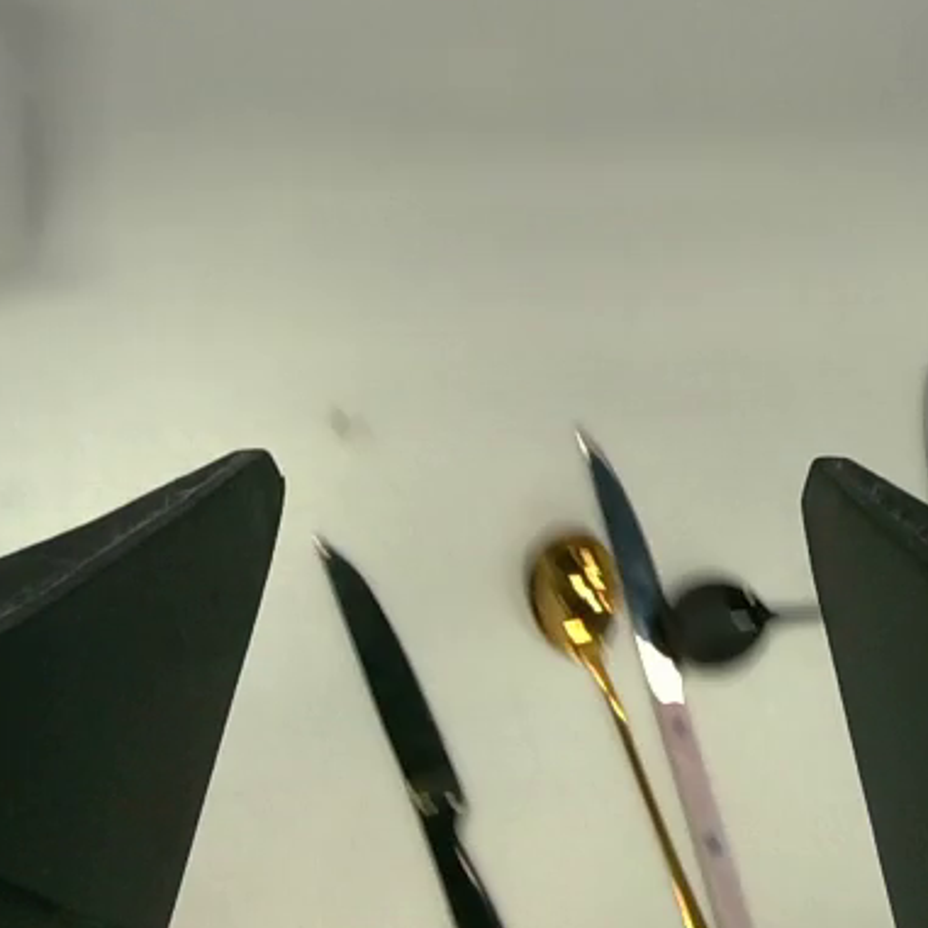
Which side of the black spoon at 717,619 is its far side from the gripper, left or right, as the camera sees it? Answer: right
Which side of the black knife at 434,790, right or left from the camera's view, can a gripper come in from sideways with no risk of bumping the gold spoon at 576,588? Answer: left
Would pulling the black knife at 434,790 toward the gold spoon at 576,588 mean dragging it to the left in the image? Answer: no
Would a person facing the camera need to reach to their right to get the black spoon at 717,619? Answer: no
